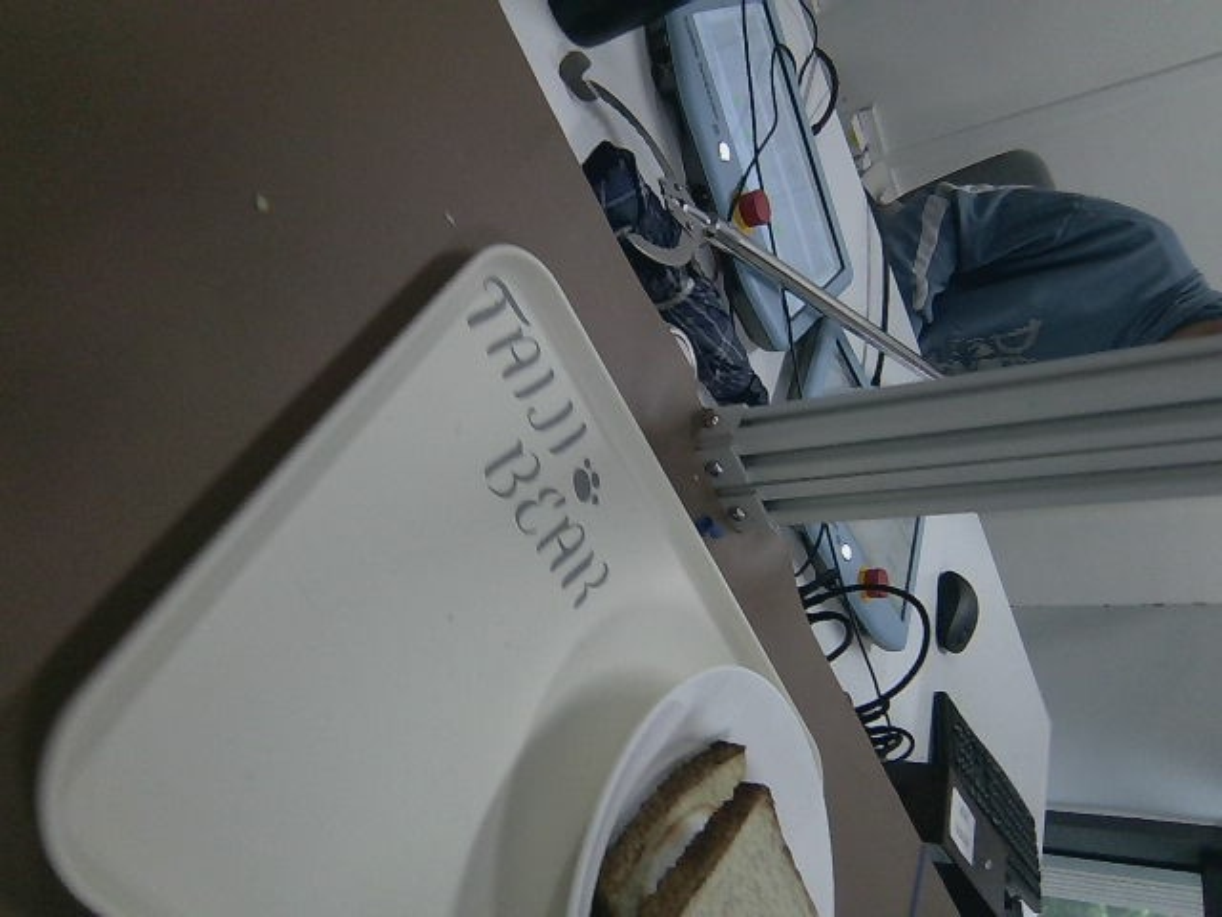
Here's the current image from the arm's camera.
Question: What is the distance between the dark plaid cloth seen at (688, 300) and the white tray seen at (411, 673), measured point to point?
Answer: Around 16.0 inches.

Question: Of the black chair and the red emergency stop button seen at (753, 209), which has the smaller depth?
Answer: The red emergency stop button.

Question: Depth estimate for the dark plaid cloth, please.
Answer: Around 25.5 inches.

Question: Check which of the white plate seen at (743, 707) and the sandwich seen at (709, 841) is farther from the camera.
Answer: The white plate.

